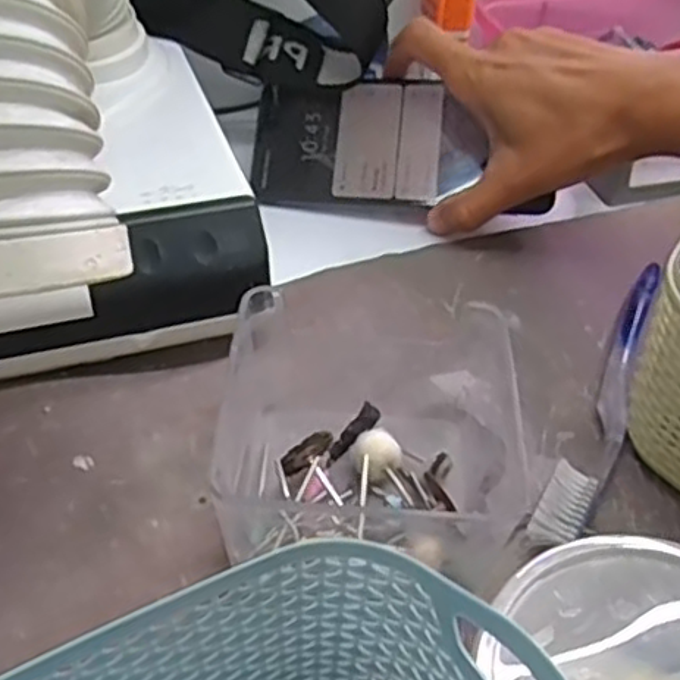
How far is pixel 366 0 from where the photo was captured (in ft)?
1.452

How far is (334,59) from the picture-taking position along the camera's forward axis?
46.9 cm

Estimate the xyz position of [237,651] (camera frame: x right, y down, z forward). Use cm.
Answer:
(-2.7, 8.2, 22.4)

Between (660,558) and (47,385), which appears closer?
(660,558)

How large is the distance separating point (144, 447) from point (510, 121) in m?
0.228

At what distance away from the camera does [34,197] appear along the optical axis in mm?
225

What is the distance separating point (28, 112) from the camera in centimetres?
22.5

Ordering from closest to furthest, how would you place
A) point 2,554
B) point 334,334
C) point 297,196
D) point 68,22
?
point 68,22 < point 2,554 < point 334,334 < point 297,196

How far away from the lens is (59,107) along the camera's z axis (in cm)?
23.3

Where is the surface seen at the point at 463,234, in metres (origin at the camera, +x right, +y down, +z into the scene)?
(0.063, -0.054, 0.434)

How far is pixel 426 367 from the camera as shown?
1.212 feet

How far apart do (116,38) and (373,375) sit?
0.198 m

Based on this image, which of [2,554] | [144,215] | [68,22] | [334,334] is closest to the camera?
[68,22]

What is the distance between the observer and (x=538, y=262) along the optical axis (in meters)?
0.432

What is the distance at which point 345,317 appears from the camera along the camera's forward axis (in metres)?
0.384

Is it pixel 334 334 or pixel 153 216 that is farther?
pixel 334 334

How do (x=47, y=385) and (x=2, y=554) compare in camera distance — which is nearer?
(x=2, y=554)

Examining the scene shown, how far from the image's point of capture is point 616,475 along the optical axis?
0.337m

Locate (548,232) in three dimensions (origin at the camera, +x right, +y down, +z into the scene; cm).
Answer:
(11.1, -5.7, 44.8)

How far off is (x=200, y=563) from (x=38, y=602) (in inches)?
2.15

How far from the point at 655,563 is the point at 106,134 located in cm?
27.9

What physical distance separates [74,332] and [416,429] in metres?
0.142

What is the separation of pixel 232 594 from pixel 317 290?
0.686ft
